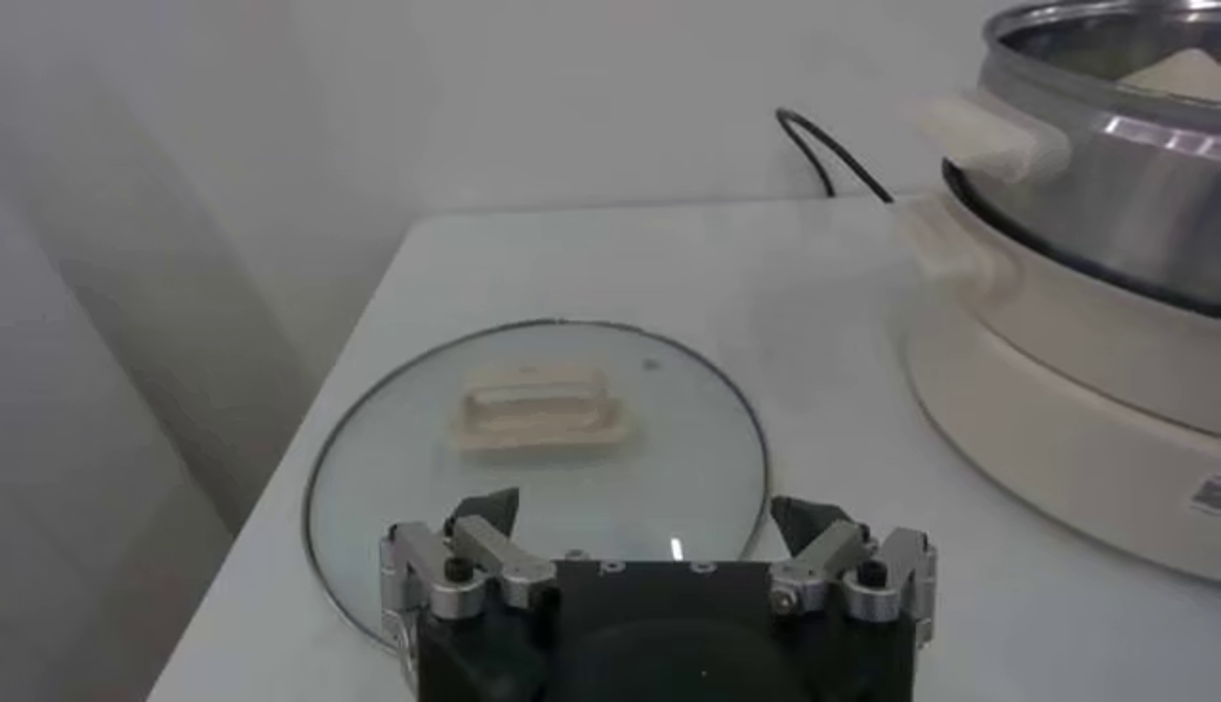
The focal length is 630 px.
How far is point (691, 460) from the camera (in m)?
0.389
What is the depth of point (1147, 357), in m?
0.278
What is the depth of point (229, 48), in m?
0.575
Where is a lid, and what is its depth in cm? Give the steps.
Position in the image: (582, 412)
Opposite edges: (305, 517), (752, 410)
Size in pixels = √((752 − 305)² + (517 − 410)²) = 460 px
Physical size ≈ 28.5 cm
Distance = focal length × physical size ÷ size in pixels = 630 × 28.5 ÷ 460 = 39.0 cm
